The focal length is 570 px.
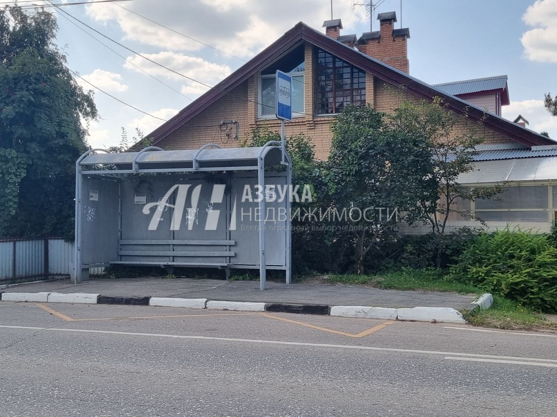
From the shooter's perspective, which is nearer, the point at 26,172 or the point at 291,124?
the point at 26,172

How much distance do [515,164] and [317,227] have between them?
19.9 feet

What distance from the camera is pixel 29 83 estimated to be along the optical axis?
51.6 ft

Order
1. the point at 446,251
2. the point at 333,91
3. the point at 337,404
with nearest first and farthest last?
the point at 337,404, the point at 446,251, the point at 333,91

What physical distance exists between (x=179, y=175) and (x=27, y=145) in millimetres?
4442

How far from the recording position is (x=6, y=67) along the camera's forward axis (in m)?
16.0

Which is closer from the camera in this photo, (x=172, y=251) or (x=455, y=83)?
(x=172, y=251)

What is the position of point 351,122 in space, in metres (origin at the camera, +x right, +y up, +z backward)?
(1.85, 2.17, -14.37)

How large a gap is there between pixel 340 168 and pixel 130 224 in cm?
593

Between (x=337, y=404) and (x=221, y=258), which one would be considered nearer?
(x=337, y=404)

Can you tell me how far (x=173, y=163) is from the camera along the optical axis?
44.6ft

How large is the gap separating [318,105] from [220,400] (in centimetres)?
1590

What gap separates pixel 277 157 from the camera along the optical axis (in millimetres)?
13501

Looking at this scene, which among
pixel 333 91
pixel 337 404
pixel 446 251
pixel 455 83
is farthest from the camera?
pixel 455 83

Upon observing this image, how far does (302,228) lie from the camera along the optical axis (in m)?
14.5

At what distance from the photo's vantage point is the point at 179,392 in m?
5.25

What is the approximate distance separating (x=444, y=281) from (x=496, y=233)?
1.71m

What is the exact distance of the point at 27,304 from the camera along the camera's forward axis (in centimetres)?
1166

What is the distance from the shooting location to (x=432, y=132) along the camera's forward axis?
14.0 metres

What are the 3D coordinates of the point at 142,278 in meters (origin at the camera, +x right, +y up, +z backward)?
(-3.54, -1.83, -14.77)

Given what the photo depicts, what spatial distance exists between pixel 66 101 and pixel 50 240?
429cm

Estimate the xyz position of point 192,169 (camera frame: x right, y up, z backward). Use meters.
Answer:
(-2.03, 0.91, -13.44)

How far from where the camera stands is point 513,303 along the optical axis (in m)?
10.9
